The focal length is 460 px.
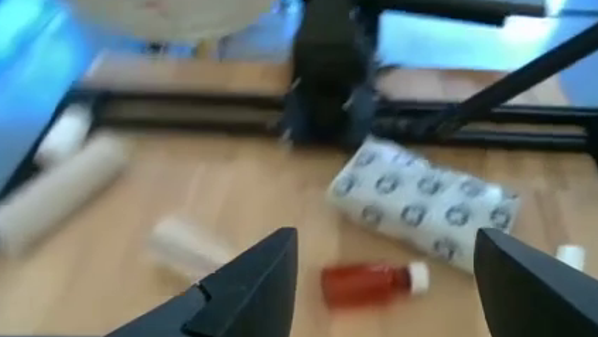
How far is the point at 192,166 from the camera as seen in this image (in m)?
0.600

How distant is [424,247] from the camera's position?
47.3cm

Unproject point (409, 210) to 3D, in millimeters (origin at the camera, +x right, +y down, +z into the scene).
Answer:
(117, 44, 476)

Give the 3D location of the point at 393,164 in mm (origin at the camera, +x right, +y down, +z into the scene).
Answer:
(110, -4, 524)

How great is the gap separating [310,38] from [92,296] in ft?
1.167

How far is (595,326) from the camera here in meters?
0.058

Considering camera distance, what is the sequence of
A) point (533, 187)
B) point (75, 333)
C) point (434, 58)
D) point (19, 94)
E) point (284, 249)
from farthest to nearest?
point (19, 94), point (434, 58), point (533, 187), point (75, 333), point (284, 249)

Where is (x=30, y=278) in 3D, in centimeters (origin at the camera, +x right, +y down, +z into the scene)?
(-28.2, 11.6, 50.0)

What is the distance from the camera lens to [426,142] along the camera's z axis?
599 mm

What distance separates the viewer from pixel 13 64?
90.07 inches

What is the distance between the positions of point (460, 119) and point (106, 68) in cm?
54.2

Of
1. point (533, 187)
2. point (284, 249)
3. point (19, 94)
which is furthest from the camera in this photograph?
point (19, 94)

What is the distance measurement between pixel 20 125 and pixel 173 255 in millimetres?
1869

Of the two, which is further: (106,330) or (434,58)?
(434,58)

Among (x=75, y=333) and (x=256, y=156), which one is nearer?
(x=75, y=333)

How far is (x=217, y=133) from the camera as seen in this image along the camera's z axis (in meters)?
0.638

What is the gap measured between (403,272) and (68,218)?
1.275 feet

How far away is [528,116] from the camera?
1.992 ft

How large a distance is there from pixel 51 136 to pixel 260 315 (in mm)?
600

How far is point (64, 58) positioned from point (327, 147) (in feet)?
7.019

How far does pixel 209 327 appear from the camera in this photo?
0.203 ft

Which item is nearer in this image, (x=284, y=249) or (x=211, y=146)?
(x=284, y=249)

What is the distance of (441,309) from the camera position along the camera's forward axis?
0.450 m
